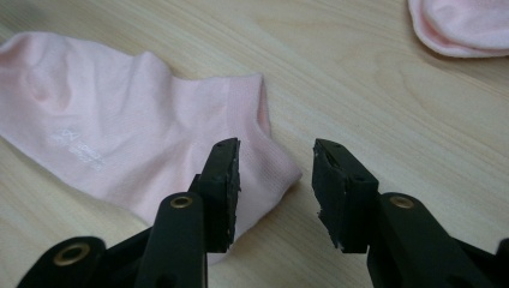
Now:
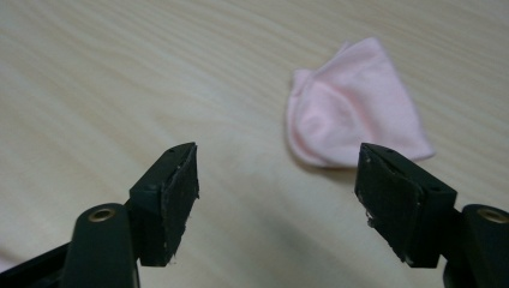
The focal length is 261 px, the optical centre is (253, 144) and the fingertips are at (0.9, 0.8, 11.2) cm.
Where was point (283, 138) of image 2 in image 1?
[408, 34]
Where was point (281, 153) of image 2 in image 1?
[406, 49]
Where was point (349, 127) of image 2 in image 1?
[500, 10]
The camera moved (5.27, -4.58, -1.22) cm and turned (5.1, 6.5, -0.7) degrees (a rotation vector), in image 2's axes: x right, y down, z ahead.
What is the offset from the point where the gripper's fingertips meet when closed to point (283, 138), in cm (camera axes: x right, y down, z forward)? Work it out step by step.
In image 1: (408, 34)
Lens distortion: small
With the camera's turn undone = (408, 34) rotated by (-5.1, -6.5, 0.7) degrees = (367, 67)
Parallax in x = 367 - 283 = 84 px
Pixels from centre = 367 - 253 = 114 px
Depth = (focal length × move right - pixels from centre × move ahead) / parallax = (261 × 5.27 - 114 × (-1.22)) / 84 = (1375.47 - (-139.08)) / 84 = 1514.55 / 84 = 18.0 cm
Right of the camera = (x - centre x) × depth / focal length = (283 - 253) × 18.0 / 261 = 2.1 cm
Down from the camera = (y - centre y) × depth / focal length = (138 - 144) × 18.0 / 261 = -0.4 cm
Offset = (right, down, depth) - fingertips = (2.1, -0.4, 18.0) - (0.9, 0.8, 11.2) = (1.2, -1.2, 6.8) cm
If I closed now, would that point be between the fingertips? no
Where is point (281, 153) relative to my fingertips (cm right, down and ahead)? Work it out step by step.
In image 1: (406, 49)
Lens distortion: small
With the camera's turn undone = (406, 49) rotated by (-5.1, -6.5, 0.7) degrees = (366, 81)
Parallax in x = 366 - 281 = 85 px
Pixels from centre = 366 - 253 = 113 px
Depth = (focal length × move right - pixels from centre × move ahead) / parallax = (261 × 5.27 - 113 × (-1.22)) / 85 = (1375.47 - (-137.86)) / 85 = 1513.33 / 85 = 17.8 cm
Right of the camera = (x - centre x) × depth / focal length = (281 - 253) × 17.8 / 261 = 1.9 cm
Down from the camera = (y - centre y) × depth / focal length = (153 - 144) × 17.8 / 261 = 0.6 cm
Offset = (right, down, depth) - fingertips = (1.9, 0.6, 17.8) - (0.9, 0.8, 11.2) = (1.0, -0.2, 6.6) cm
If I closed now, would that point be between the fingertips? no
